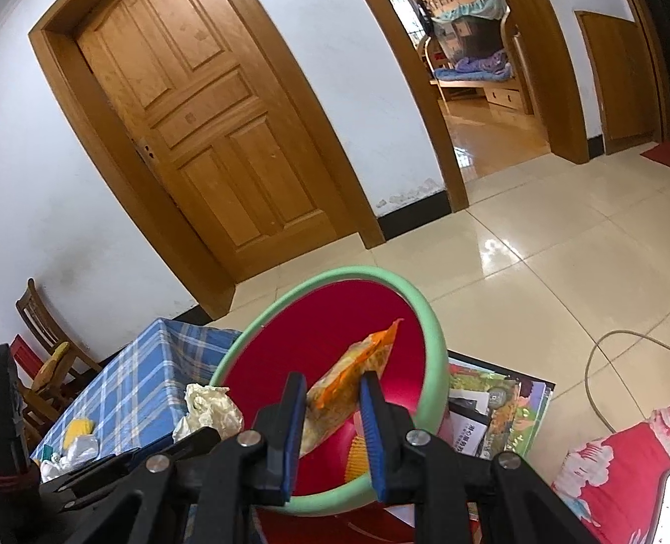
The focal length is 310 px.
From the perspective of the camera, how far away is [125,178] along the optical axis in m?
1.116

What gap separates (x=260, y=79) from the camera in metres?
1.151

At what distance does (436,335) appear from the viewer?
0.216m

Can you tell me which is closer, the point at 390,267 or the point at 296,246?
the point at 390,267

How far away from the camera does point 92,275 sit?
4.325 feet

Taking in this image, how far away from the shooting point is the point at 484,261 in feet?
3.348

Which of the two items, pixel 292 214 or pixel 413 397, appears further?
pixel 292 214

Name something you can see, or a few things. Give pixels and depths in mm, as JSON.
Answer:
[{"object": "snack packet", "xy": [355, 376], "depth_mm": 116}]

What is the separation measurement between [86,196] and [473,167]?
214.0 cm

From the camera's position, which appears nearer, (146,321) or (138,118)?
(138,118)

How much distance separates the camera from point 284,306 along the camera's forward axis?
356 mm

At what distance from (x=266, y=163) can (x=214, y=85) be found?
479 mm

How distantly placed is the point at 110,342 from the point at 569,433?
7.521ft

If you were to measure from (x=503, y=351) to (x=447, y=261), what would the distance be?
465 millimetres

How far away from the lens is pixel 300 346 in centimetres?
37.6

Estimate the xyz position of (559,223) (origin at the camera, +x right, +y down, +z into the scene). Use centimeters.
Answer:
(90.0, -22.2, 98.4)

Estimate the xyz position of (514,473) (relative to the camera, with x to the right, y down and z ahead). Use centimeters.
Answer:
(4.8, 5.1, 5.7)

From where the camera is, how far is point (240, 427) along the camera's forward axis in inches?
7.25
